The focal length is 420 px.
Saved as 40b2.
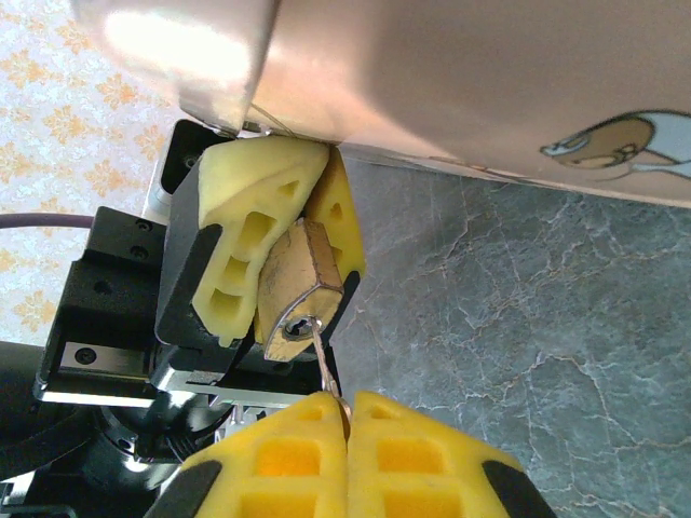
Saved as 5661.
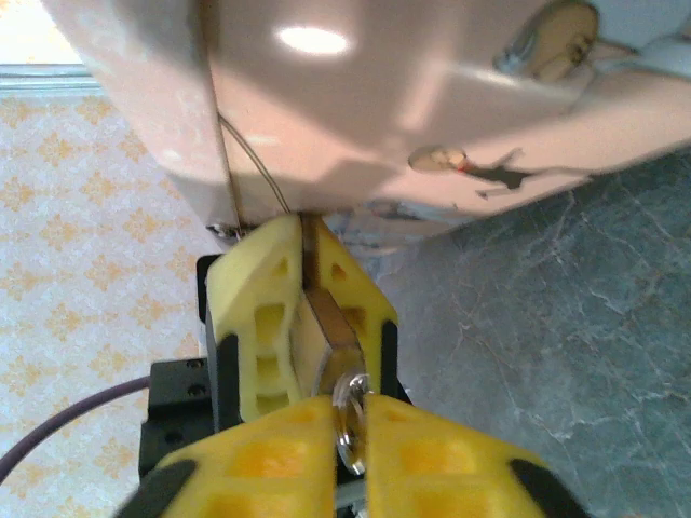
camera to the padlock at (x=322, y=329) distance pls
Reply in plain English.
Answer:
Relative to the camera, the padlock at (x=322, y=329) sits at a depth of 9.9 centimeters.
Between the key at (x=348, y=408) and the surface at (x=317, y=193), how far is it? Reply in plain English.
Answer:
distance from the surface at (x=317, y=193) to the key at (x=348, y=408) is roughly 5.3 centimeters
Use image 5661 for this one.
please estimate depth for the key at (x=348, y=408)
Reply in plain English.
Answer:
The depth of the key at (x=348, y=408) is 9.2 centimeters.
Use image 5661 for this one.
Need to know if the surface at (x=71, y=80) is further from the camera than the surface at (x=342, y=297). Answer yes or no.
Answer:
Yes
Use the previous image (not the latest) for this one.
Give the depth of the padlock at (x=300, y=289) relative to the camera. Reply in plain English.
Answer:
The depth of the padlock at (x=300, y=289) is 10.1 centimeters.
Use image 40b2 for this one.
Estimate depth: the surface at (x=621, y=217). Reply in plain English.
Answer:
The z-distance from the camera to the surface at (x=621, y=217) is 10.7 centimeters.
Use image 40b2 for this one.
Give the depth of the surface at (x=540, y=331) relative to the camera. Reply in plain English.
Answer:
The camera sees the surface at (x=540, y=331) at a depth of 12.7 centimeters.
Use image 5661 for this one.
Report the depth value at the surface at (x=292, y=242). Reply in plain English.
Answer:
From where the picture was taken, the surface at (x=292, y=242) is about 11.6 centimeters away.
